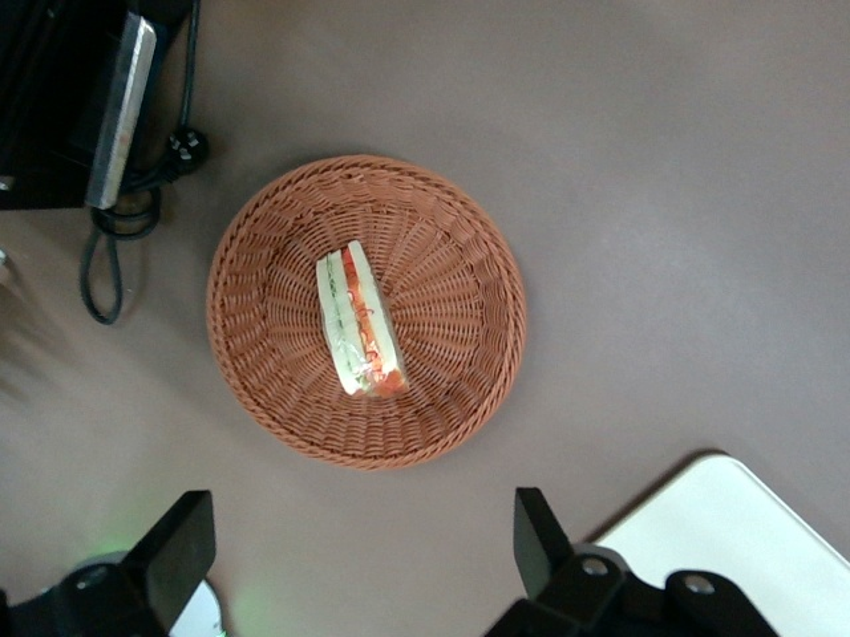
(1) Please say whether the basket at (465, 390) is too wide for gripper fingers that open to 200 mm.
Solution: yes
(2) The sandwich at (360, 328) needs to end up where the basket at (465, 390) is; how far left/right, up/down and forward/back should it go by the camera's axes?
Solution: right 92 mm, down 62 mm, forward 82 mm
